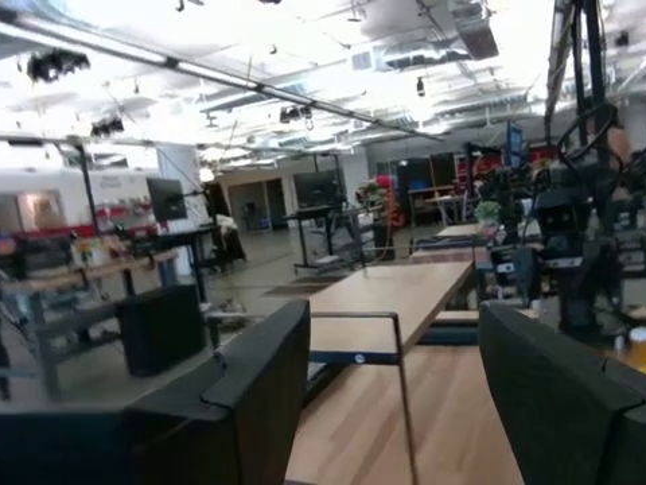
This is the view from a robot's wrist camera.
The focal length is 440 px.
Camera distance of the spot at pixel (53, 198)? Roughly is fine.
It's about 4.3m away.

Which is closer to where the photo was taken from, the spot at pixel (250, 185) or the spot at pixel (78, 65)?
Looks like the spot at pixel (78, 65).

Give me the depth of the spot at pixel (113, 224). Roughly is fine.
I'd say 4.2m.

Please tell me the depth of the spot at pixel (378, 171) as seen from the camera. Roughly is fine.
The spot at pixel (378, 171) sits about 4.9m away.

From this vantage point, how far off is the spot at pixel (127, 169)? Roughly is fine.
Close to 4.8m.

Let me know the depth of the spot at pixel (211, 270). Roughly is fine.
5.1m.

